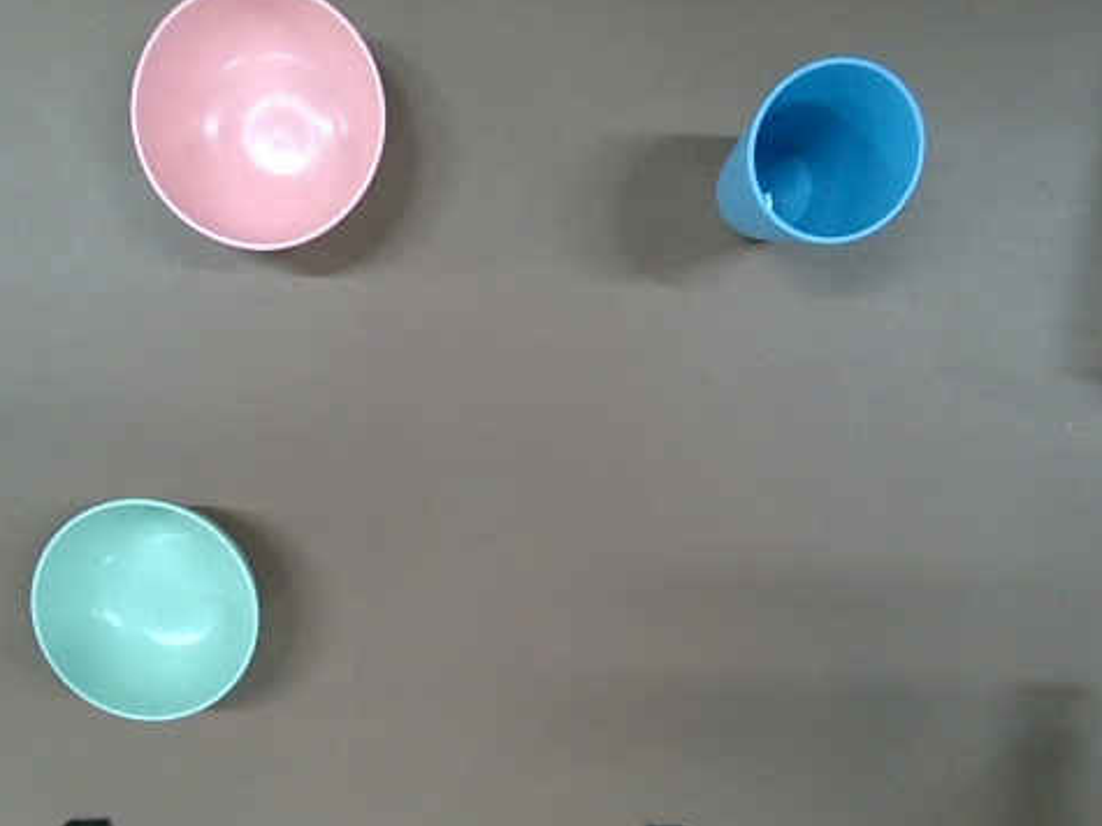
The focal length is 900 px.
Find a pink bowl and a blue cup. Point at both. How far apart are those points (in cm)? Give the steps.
Pink bowl: at (258, 91), depth ≈ 50.5 cm
Blue cup: at (829, 156), depth ≈ 48.8 cm
Gap in the image plane ≈ 31.9 cm
Depth gap = 50.5 − 48.8 = 1.7 cm
Distance = √(gap in the image plane² + depth gap²) = √(31.9² + 1.7²) = 31.9 cm
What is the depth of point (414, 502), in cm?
56.2
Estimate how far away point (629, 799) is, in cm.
59.4
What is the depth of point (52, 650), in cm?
53.2
